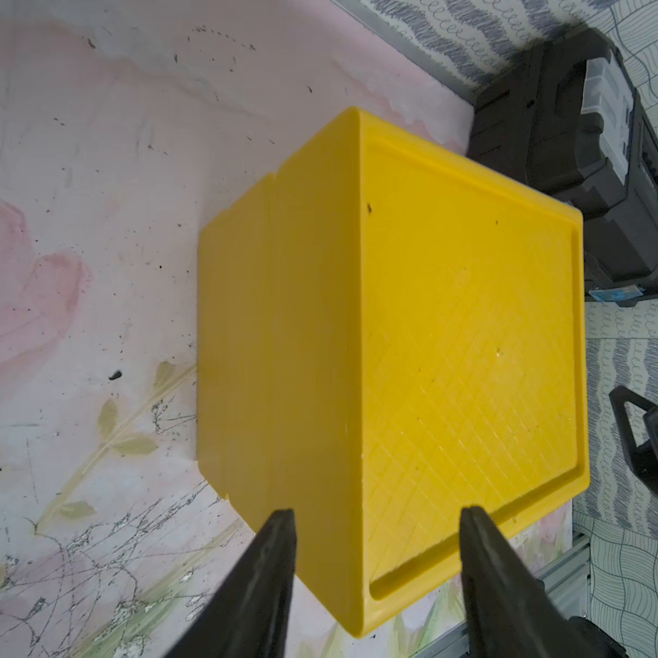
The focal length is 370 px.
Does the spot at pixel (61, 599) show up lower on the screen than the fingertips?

Yes.

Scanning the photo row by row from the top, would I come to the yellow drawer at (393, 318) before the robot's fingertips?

Yes.

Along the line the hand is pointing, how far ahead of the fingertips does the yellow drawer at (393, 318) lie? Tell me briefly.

The approach-axis offset between the TCP and the yellow drawer at (393, 318) is 7.9 cm.

